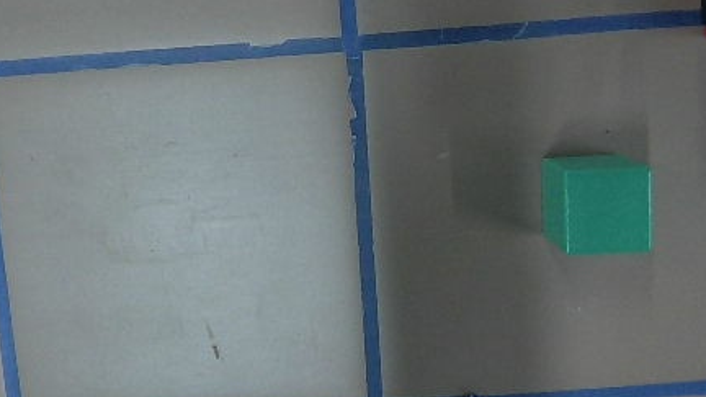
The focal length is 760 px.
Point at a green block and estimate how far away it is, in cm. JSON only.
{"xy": [594, 195], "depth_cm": 42.9}
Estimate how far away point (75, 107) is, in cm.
47.7
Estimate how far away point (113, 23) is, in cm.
46.8
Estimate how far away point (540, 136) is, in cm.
47.0
